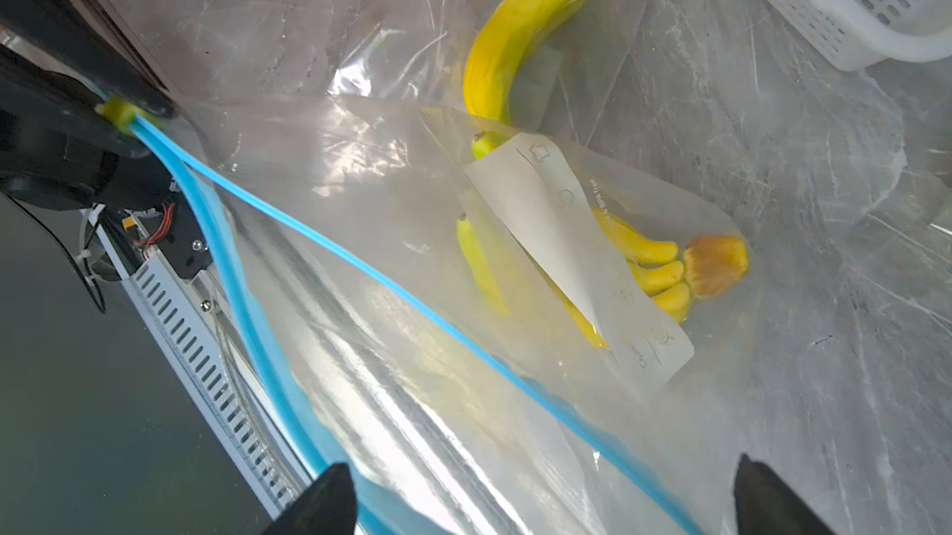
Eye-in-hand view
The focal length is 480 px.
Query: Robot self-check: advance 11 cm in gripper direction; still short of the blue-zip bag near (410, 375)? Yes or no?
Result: yes
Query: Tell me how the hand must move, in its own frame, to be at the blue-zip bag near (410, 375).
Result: Move 4.5 in left, 7.8 in down and 9.3 in forward.
